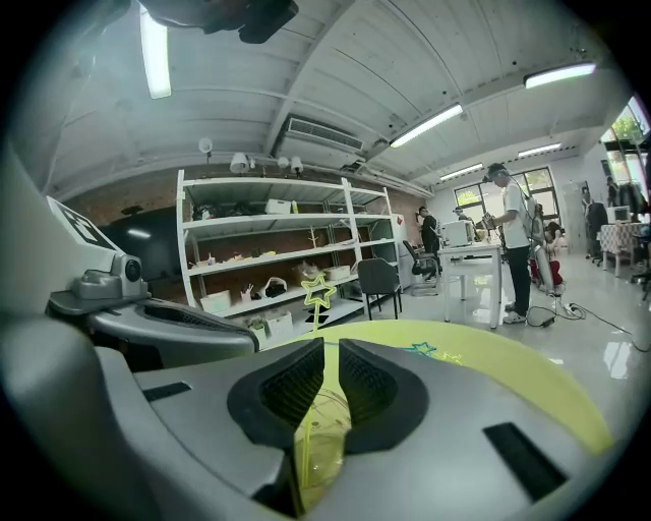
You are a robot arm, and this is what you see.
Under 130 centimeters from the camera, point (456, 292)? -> no
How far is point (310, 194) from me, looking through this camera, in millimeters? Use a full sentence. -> From the lens, point (310, 194) is about 2272 millimeters away.
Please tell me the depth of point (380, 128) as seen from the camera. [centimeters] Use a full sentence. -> The depth of point (380, 128) is 216.5 centimeters.
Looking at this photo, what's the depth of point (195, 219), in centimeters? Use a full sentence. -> In this image, the depth of point (195, 219) is roughly 129.2 centimeters.
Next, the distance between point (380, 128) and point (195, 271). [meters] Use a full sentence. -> The straight-line distance between point (380, 128) and point (195, 271) is 3.450 meters.
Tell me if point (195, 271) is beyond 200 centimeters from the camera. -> no
